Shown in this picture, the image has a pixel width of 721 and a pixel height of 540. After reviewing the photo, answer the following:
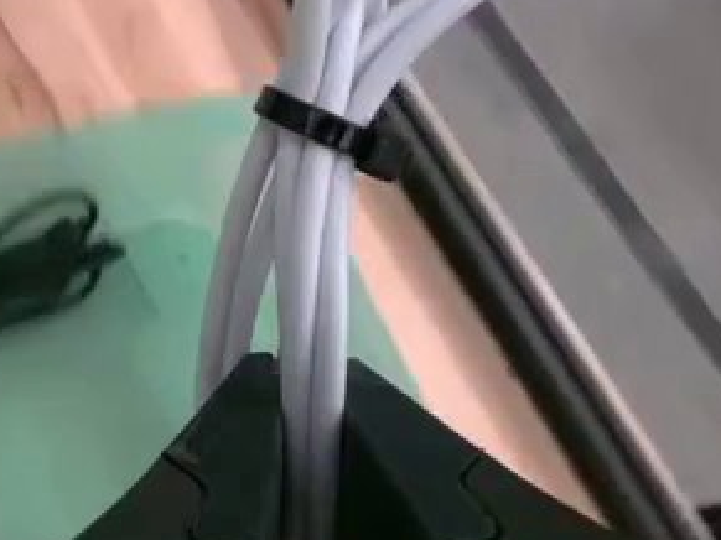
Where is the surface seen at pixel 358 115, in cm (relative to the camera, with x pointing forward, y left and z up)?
(9.5, 0.1, 1.8)

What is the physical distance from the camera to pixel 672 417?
158.6 cm

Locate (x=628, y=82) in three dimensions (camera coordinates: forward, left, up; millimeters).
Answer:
(1829, -565, 403)

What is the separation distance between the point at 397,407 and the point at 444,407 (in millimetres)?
242

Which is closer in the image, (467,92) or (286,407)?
(286,407)

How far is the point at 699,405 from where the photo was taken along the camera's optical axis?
162.2cm

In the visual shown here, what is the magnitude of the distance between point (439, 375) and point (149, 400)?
118 mm

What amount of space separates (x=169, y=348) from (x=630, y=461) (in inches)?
7.25

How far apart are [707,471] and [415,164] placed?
141.5 cm

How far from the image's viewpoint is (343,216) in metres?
0.093

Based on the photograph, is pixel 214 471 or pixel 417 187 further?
pixel 417 187

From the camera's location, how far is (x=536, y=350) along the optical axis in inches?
13.28

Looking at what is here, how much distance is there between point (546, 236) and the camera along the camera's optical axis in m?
1.643

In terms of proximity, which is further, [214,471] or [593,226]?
[593,226]

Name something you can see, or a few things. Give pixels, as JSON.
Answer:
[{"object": "white bundled cable", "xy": [320, 43]}]

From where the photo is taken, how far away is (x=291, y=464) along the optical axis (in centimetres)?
9.0

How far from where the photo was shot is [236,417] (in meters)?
0.083

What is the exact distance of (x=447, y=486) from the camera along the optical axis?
0.071 meters
